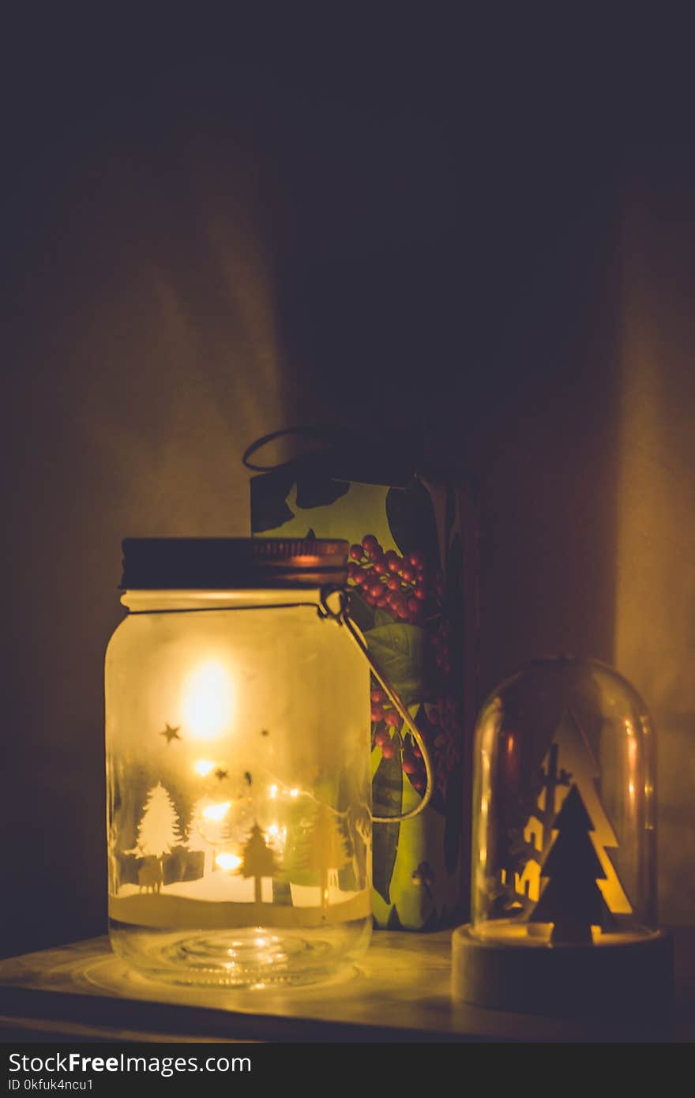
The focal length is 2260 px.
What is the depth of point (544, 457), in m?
0.832
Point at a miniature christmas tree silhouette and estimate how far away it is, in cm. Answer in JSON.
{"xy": [572, 878], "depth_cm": 69.0}
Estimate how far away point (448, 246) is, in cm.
85.8
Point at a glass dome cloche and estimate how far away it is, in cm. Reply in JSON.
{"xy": [565, 847], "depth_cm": 69.2}
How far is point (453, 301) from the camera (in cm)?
85.7
